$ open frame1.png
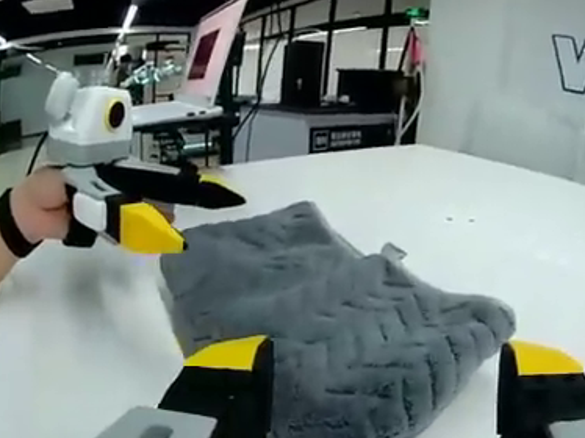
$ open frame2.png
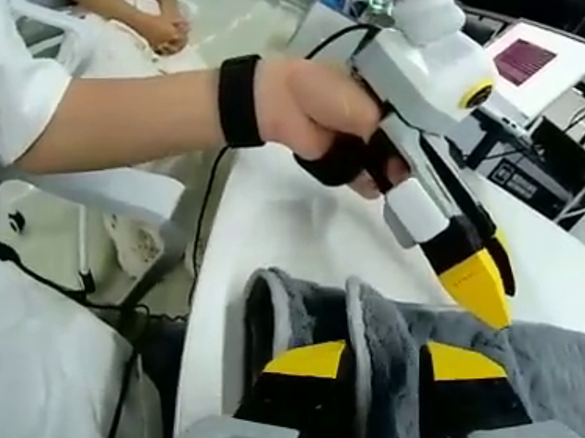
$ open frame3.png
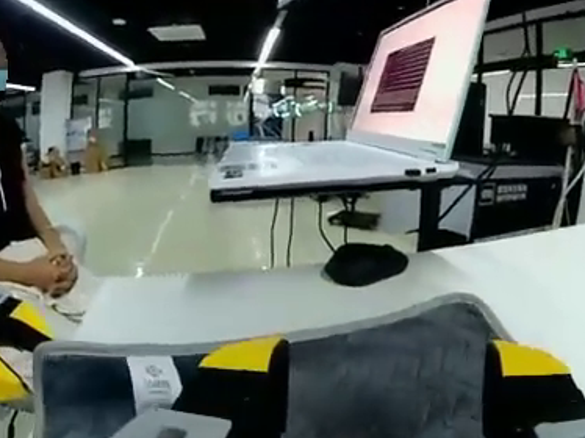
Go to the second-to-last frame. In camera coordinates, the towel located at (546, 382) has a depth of 16 cm.
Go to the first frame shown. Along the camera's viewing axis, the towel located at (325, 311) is 25 cm out.
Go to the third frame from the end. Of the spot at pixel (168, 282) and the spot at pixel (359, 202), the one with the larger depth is the spot at pixel (359, 202).
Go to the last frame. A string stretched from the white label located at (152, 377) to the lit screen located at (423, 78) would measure 44 cm.
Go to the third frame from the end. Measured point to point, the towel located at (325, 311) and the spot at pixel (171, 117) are 52 cm apart.
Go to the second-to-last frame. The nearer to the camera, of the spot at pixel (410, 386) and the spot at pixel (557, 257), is the spot at pixel (410, 386).
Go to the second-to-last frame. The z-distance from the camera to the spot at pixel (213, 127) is 21 cm.
